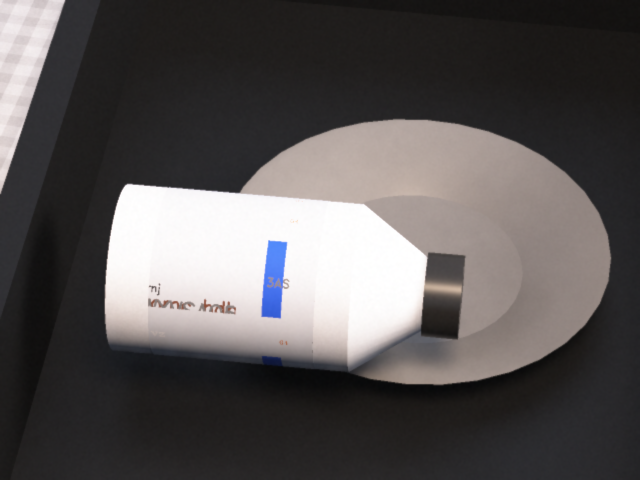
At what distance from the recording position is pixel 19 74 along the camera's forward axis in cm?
96.2

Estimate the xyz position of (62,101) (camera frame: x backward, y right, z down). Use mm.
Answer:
(-833, -95, -51)

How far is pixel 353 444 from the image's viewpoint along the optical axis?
809 mm

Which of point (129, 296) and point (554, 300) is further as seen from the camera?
point (554, 300)

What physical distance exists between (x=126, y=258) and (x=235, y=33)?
22.8 centimetres

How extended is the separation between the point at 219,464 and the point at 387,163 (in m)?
0.165

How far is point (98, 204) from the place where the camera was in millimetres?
899

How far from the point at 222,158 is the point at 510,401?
0.172 m

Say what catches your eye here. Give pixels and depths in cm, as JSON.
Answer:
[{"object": "bottle", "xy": [269, 280], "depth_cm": 77.3}]

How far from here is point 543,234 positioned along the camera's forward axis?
87.8 centimetres

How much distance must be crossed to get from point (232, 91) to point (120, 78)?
4.8 centimetres

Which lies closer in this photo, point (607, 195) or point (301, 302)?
point (301, 302)

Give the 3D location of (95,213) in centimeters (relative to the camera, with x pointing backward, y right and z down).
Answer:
(-89.5, -8.9, -1.1)

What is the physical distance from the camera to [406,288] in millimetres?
782

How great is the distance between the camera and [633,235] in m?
0.893

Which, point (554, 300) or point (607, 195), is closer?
point (554, 300)

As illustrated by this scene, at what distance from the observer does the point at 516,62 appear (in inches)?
38.25

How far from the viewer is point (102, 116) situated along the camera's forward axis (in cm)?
90.8
